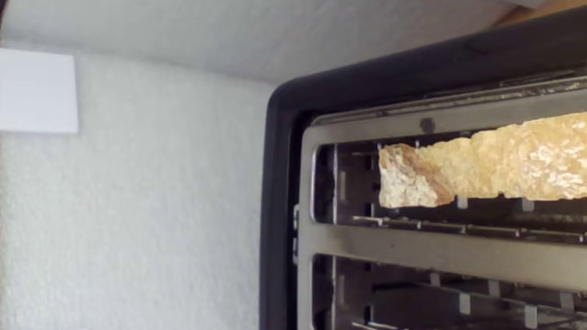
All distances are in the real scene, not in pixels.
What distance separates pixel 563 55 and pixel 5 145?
425 mm

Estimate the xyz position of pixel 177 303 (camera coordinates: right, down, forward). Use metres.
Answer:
(-0.100, 0.119, 0.505)

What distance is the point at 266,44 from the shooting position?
612 millimetres

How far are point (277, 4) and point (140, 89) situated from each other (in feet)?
0.529

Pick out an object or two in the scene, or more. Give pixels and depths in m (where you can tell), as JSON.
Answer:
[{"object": "black toaster", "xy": [284, 252], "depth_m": 0.462}, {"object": "bread", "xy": [541, 161]}]

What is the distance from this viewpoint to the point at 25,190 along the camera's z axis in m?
0.477

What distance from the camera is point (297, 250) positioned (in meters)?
0.460

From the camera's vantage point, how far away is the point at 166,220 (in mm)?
534

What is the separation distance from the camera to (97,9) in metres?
0.525

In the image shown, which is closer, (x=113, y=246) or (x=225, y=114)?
(x=113, y=246)

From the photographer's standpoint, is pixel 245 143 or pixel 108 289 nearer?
pixel 108 289

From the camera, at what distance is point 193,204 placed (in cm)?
55.6

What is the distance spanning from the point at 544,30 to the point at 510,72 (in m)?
0.027

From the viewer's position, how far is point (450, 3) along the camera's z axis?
0.592 meters

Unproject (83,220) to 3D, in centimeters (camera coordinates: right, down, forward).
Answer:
(-17.8, 4.7, 49.1)

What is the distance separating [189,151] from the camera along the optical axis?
580mm

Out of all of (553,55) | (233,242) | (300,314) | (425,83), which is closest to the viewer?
(553,55)

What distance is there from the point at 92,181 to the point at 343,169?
0.740 ft
